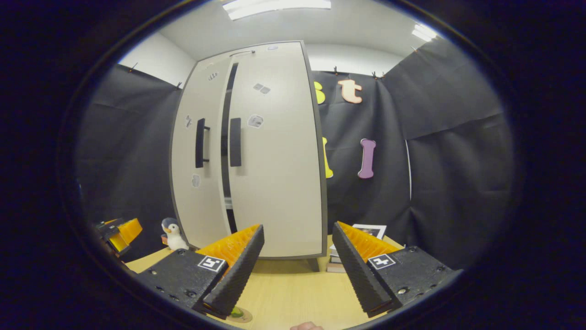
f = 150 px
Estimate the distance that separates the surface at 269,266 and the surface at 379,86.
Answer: 1.502 m or so.
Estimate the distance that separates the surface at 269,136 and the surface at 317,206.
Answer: 0.250 m or so.
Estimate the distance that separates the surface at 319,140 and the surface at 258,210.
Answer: 0.271 m or so.
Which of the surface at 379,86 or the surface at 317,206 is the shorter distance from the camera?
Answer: The surface at 317,206 is closer to the camera.
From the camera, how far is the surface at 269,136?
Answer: Around 0.373 m.
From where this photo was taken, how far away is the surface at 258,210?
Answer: Roughly 0.376 m.
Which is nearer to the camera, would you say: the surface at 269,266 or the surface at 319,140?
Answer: The surface at 319,140 is nearer the lens.
